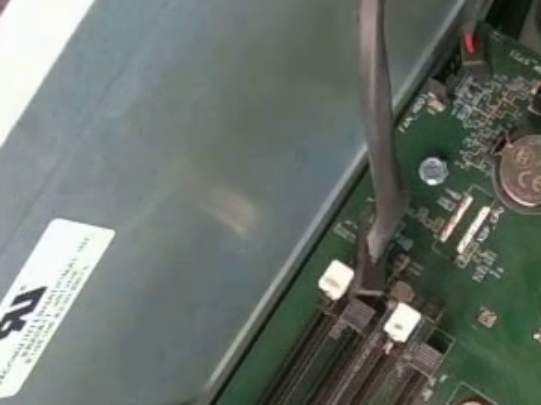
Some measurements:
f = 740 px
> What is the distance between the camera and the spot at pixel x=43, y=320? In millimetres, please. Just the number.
114
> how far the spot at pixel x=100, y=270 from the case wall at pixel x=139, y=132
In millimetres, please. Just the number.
25
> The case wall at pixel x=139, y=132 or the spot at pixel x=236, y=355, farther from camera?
spot at pixel x=236, y=355
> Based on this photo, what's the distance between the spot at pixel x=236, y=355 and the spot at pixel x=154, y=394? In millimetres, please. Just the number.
40
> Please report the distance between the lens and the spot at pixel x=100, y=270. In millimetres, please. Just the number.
120
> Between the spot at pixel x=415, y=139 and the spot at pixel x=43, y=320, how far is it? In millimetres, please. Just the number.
127
